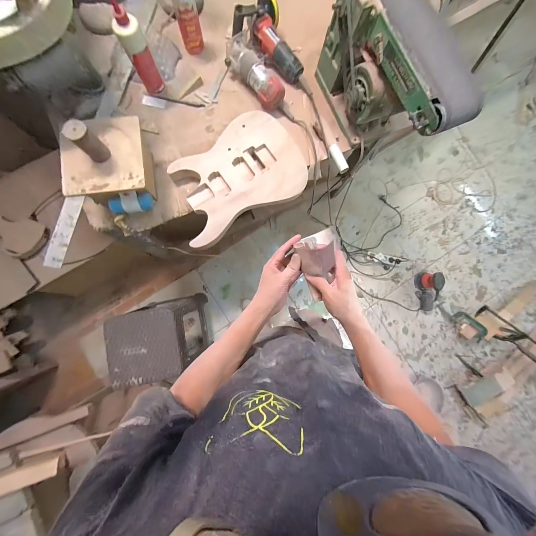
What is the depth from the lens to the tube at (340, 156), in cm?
73.5
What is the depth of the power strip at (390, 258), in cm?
147.1
